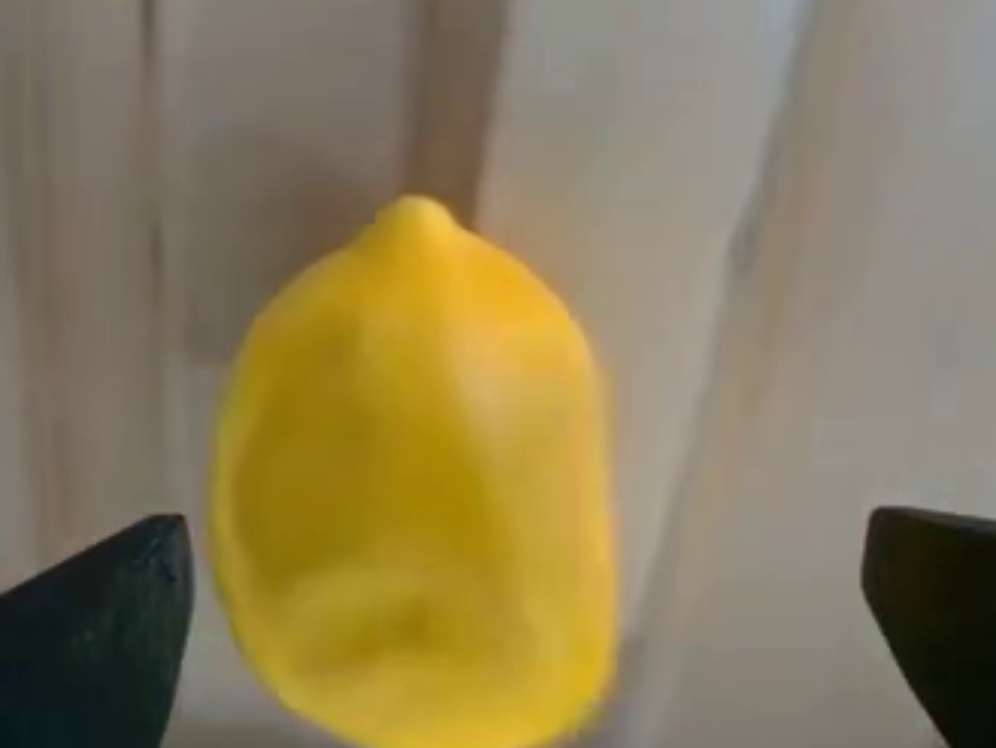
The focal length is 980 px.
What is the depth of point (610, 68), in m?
0.12
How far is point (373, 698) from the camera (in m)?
0.12
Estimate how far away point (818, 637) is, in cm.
15.9
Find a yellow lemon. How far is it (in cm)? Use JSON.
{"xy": [407, 483], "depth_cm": 11.1}
